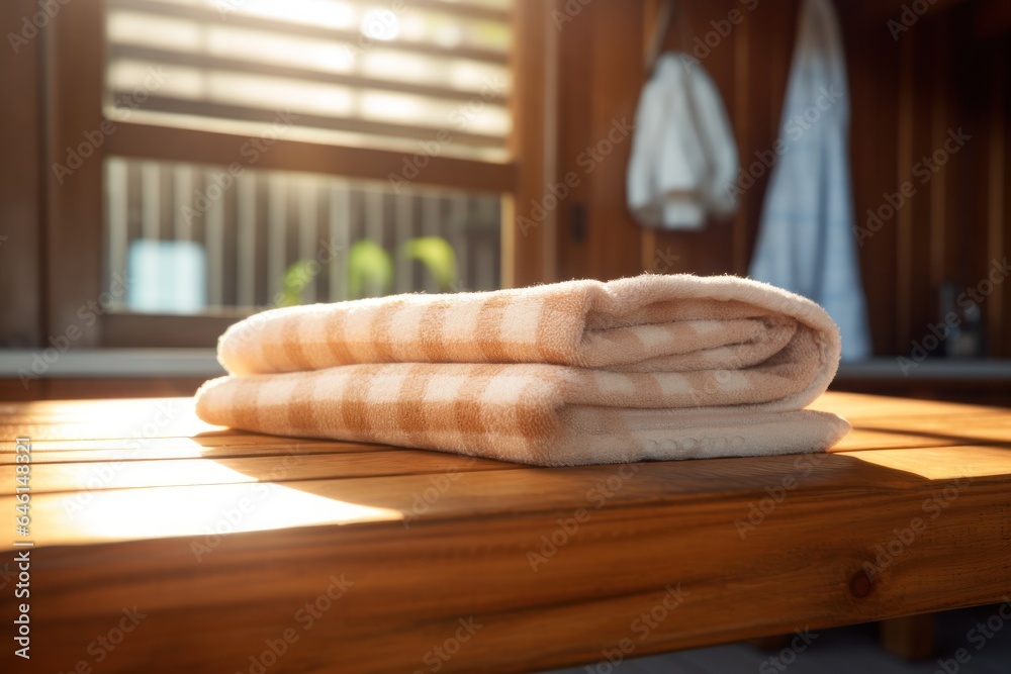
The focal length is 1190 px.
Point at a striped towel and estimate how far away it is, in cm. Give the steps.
Pixel: (540, 371)
Opposite edges: (201, 391), (833, 371)
Apparent size = sqrt((833 - 201)^2 + (391 - 371)^2) = 632 px
Physical size ≈ 38.0 cm
Depth = focal length * physical size / apparent size = 1190 * 38.0 / 632 = 71.6 cm
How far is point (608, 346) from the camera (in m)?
0.696
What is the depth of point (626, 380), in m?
0.702
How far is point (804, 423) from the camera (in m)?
0.728
